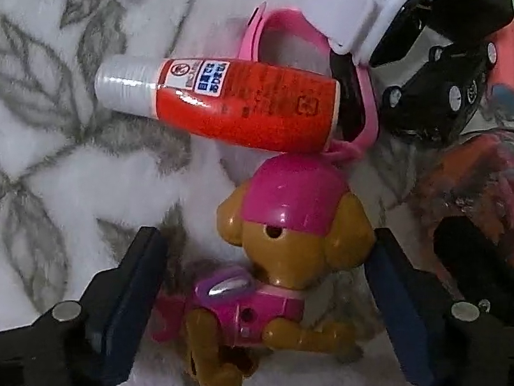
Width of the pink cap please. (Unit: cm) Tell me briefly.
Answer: I'd estimate 2.7 cm.
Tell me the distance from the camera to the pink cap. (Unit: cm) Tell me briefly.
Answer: It's about 11.0 cm away.
